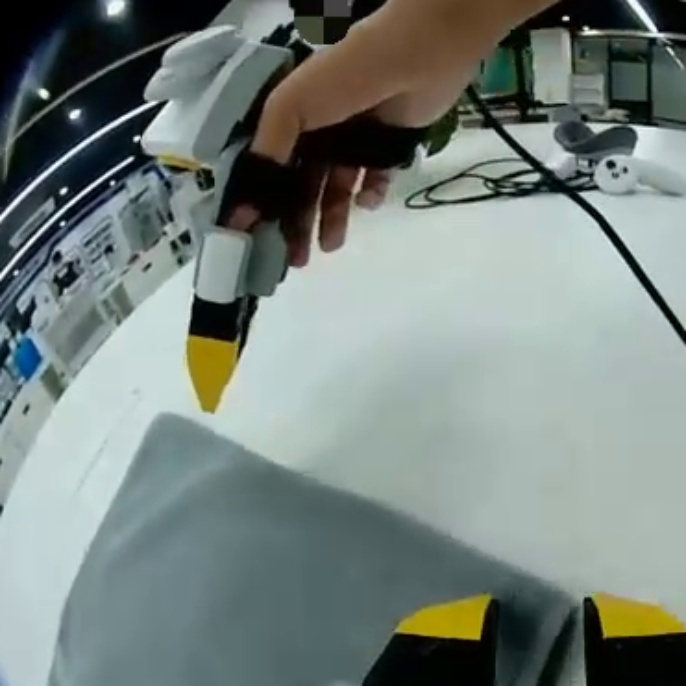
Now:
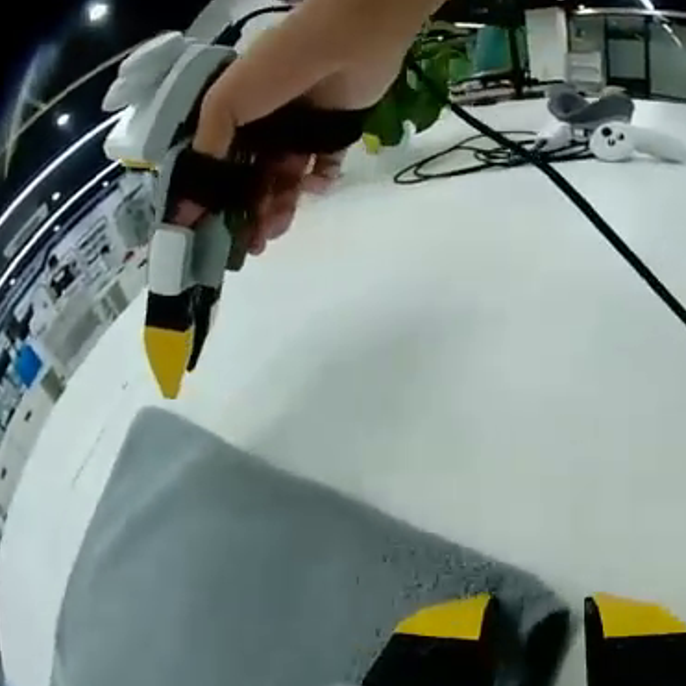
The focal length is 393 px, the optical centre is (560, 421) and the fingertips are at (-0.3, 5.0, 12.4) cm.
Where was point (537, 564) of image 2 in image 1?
[539, 566]
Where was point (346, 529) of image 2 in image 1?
[364, 534]
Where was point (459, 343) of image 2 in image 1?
[478, 368]
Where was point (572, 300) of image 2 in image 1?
[581, 331]
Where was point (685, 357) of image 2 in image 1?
[683, 386]
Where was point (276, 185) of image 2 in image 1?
[324, 198]
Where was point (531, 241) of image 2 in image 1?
[542, 273]
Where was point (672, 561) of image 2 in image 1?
[672, 568]
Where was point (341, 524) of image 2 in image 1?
[359, 529]
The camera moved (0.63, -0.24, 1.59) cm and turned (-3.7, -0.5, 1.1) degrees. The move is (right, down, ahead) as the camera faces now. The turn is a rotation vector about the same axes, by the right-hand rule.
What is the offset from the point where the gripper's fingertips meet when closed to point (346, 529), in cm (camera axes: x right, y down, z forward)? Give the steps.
In image 1: (364, 534)
Lens distortion: too large to triangulate
Depth by eye ~ 14.2 cm
Right of the camera ~ -8.9 cm
Down from the camera ~ 4.5 cm
From the fingertips = (right, down, depth) - fingertips = (-8.9, 4.5, 14.2) - (-0.3, 5.0, 12.4) = (-8.6, -0.5, 1.8) cm
If I closed now, would that point be between the fingertips? no
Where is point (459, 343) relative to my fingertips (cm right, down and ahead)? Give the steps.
In image 1: (478, 368)
Lens distortion: too large to triangulate
Depth by eye ~ 21.0 cm
Right of the camera ~ -5.6 cm
Down from the camera ~ -4.4 cm
From the fingertips = (right, down, depth) - fingertips = (-5.6, -4.4, 21.0) - (-0.3, 5.0, 12.4) = (-5.3, -9.4, 8.6) cm
If I closed now, would that point be between the fingertips? no
